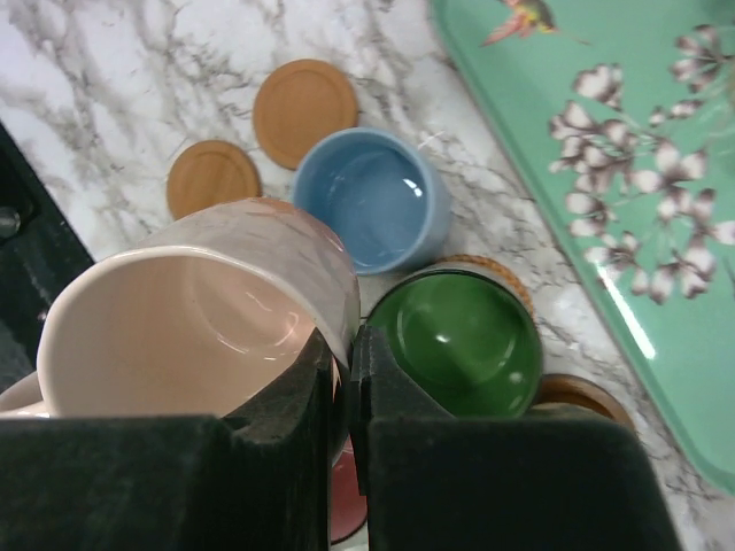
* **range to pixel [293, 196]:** 283 mm.
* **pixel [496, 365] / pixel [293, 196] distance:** 193 mm.
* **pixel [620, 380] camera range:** 337 mm.
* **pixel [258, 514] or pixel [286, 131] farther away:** Pixel [286, 131].
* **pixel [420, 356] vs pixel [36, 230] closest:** Pixel [420, 356].
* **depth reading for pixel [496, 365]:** 339 mm.
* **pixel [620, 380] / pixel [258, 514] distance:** 359 mm.
